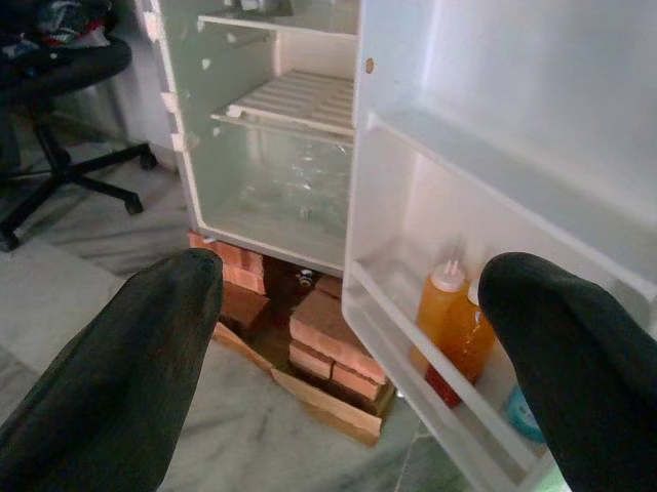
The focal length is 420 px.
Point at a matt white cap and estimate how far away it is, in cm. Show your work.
Location: (448, 277)
Opposite edges: (433, 284), (462, 271)
Size in the image = √((462 − 433)² + (284 − 271)²) = 32 px
Physical size ≈ 3.8 cm
Distance = focal length × physical size ÷ size in the image = 420 × 3.8 ÷ 32 = 49.9 cm
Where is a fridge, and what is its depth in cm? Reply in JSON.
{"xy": [368, 140], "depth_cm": 48.1}
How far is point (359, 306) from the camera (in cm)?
62.4
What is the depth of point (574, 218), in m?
0.312
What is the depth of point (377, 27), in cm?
40.8
